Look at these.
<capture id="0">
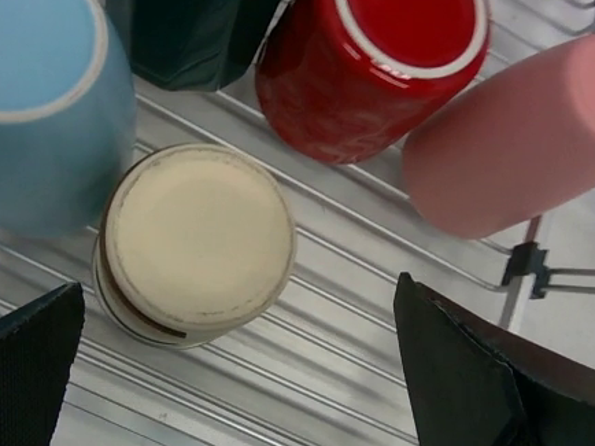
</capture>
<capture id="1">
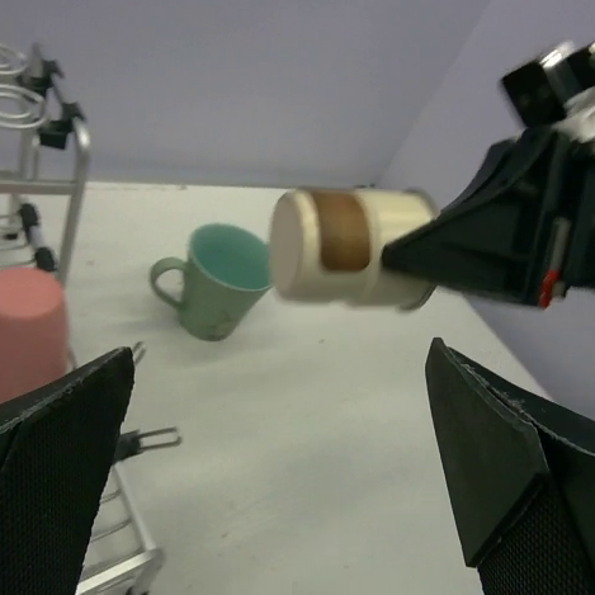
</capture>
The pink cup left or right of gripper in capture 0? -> Right.
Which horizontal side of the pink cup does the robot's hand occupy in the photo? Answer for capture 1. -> Right.
